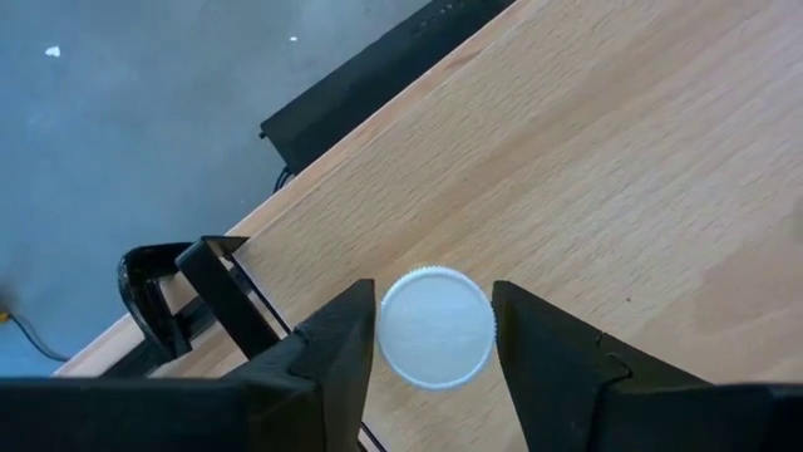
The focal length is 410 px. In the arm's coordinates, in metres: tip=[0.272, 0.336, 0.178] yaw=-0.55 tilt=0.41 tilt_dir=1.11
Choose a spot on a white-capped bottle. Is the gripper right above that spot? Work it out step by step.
White-capped bottle: pixel (437, 325)
Spot straight below the gripper: (441, 300)
Error right in the picture ~ -0.002 m
Error up in the picture ~ -0.003 m
Picture right, in the arm's axes = (cos(yaw), sin(yaw)) = (cos(-0.55), sin(-0.55)) = (0.853, -0.523)
Picture up, in the arm's axes = (-sin(yaw), cos(yaw)) = (0.523, 0.853)
Move = error right * picture right + error up * picture up = -0.002 * (0.853, -0.523) + (-0.003) * (0.523, 0.853) = (-0.003, -0.002) m
New position = tip + move = (0.272, 0.336) + (-0.003, -0.002) = (0.269, 0.334) m
Length of the move = sqrt((-0.003)**2 + (-0.002)**2) = 0.004 m
Lined up (within 0.02 m)? 0.004 < 0.02, so yes
